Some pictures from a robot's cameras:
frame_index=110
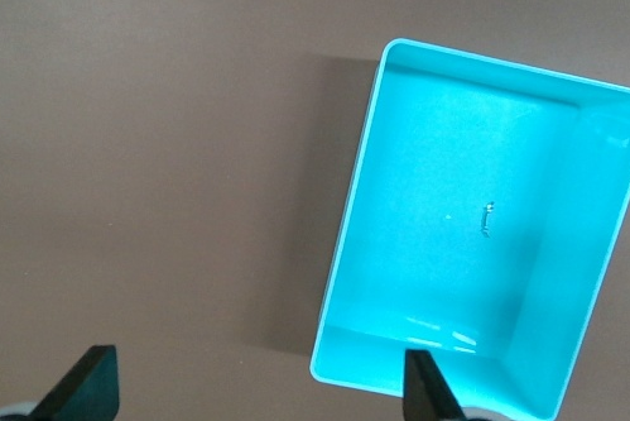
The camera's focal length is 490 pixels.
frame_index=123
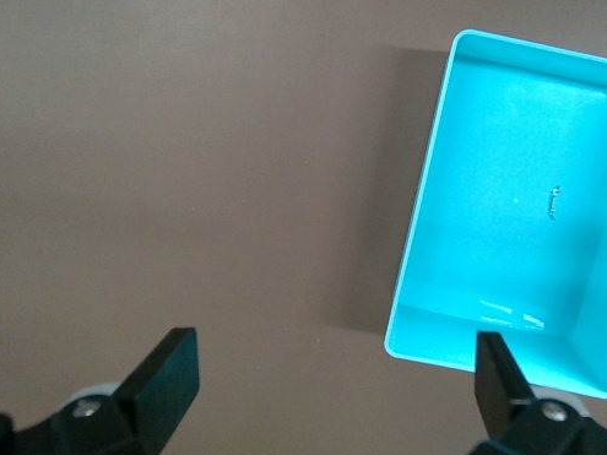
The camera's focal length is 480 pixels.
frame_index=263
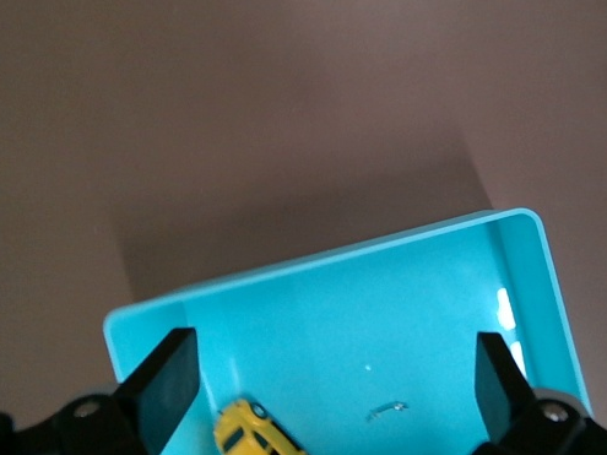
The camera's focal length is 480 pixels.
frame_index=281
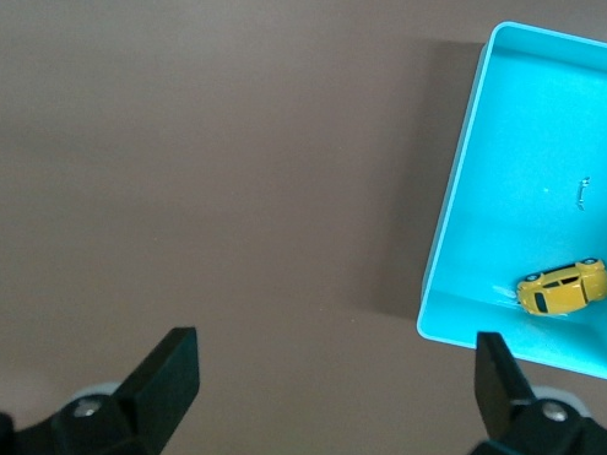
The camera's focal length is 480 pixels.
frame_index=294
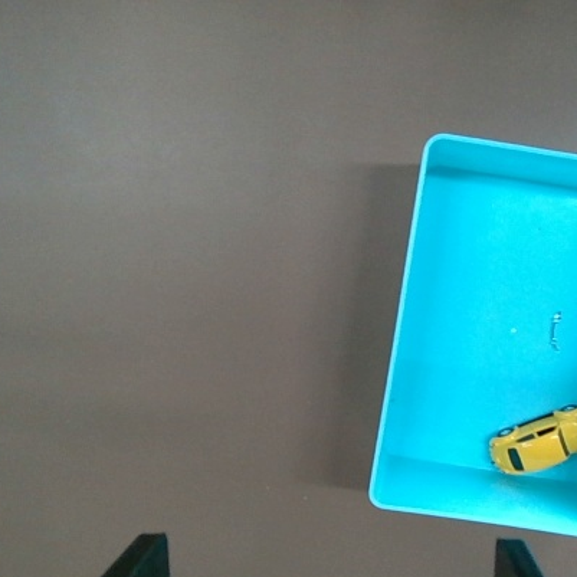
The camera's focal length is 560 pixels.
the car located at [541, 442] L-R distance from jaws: right 18 centimetres
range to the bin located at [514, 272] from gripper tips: 44 centimetres
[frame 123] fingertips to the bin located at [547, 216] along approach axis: 38 centimetres
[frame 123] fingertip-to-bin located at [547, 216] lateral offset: right 22 centimetres
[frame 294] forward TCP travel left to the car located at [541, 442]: 38 centimetres
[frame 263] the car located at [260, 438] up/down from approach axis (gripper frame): down 20 centimetres
